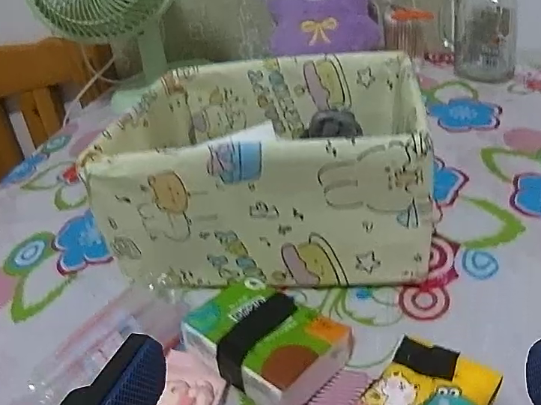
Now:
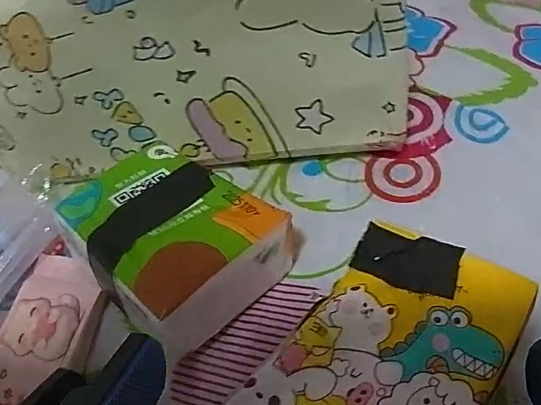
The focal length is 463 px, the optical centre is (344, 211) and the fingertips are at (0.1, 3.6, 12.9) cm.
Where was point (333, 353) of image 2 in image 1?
out of view
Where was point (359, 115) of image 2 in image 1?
[397, 262]
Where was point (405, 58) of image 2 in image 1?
[429, 223]
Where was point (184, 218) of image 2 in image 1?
[284, 329]
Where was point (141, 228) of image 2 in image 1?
[257, 336]
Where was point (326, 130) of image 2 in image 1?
[375, 270]
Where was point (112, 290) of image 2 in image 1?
[237, 376]
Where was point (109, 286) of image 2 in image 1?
[234, 373]
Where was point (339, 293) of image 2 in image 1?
[386, 377]
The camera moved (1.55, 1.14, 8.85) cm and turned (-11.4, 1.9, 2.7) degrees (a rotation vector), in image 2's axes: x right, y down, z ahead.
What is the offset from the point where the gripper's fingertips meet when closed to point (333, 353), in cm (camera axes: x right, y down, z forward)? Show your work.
Same point in image 1: out of view, so can't triangulate
Estimated depth ≈ 10.4 cm
Right of the camera = (x - centre x) · depth / focal length = (333 - 344) · 10.4 / 463 = -0.2 cm
Down from the camera = (y - centre y) · depth / focal length = (353 - 211) · 10.4 / 463 = 3.2 cm
From the fingertips = (right, down, depth) - fingertips = (-0.2, 3.2, 10.4) - (0.1, 3.6, 12.9) = (-0.3, -0.4, -2.5) cm
Between the fingers? yes
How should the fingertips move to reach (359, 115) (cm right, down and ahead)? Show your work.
Same point in image 1: (397, 262)
Lens distortion: small
Without the rotation = (397, 262) rotated by (11.4, -1.9, -2.7) degrees = (382, 167)
Disparity in y = 167 - 115 = 52 px
Pixels from centre = 167 - 211 = -44 px
Depth = (focal length · move down - pixels from centre · move ahead) / disparity = (463 · 1.14 - (-44) · 8.85) / 52 = (527.82 - (-389.4)) / 52 = 917.22 / 52 = 17.6 cm
Right of the camera = (x - centre x) · depth / focal length = (359 - 344) · 17.6 / 463 = 0.6 cm
Down from the camera = (y - centre y) · depth / focal length = (115 - 211) · 17.6 / 463 = -3.6 cm
From the fingertips = (right, down, depth) - fingertips = (0.6, -3.6, 17.6) - (0.1, 3.6, 12.9) = (0.5, -7.2, 4.7) cm
Between the fingers? no
